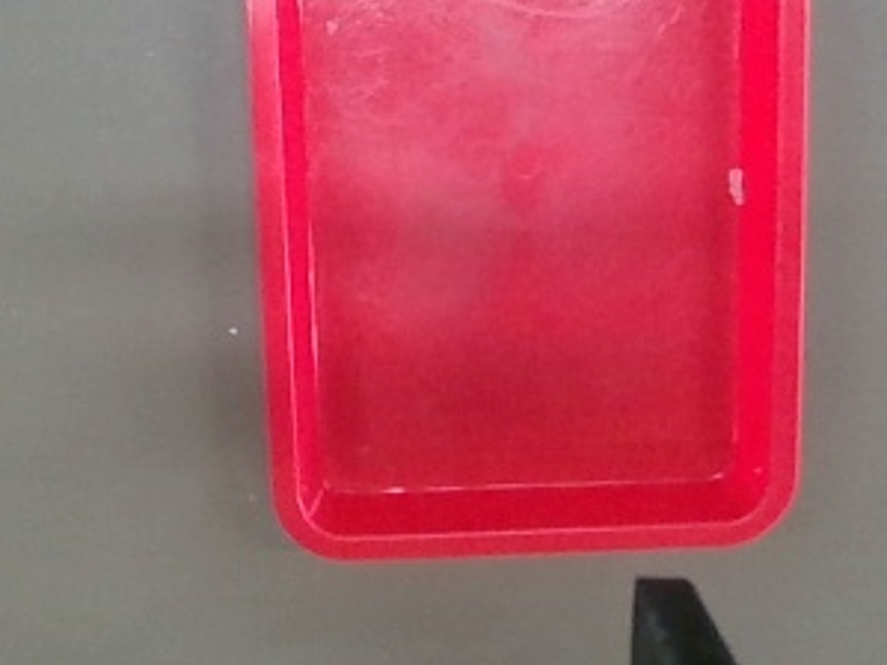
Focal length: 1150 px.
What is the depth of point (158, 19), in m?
0.57
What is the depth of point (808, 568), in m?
0.62
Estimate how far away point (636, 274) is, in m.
0.59
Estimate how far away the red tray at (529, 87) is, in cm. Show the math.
Actual size: about 26.4 cm
Edge pixels: (262, 225), (801, 205)
Size in pixels = sqrt((801 - 262)^2 + (225 - 205)^2) = 539 px
Distance from the camera = focal length * actual size / size in pixels = 1150 * 26.4 / 539 = 56.3 cm
